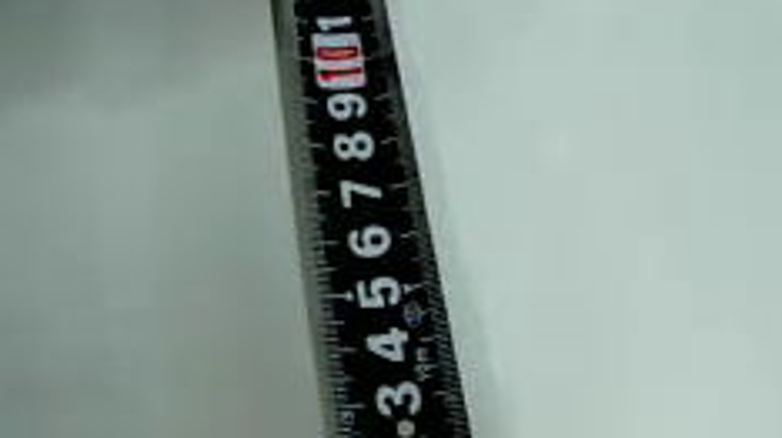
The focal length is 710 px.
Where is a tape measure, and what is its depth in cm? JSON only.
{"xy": [392, 369], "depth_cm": 11.7}
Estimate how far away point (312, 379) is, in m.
0.138
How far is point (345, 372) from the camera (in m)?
0.117
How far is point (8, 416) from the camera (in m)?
0.137
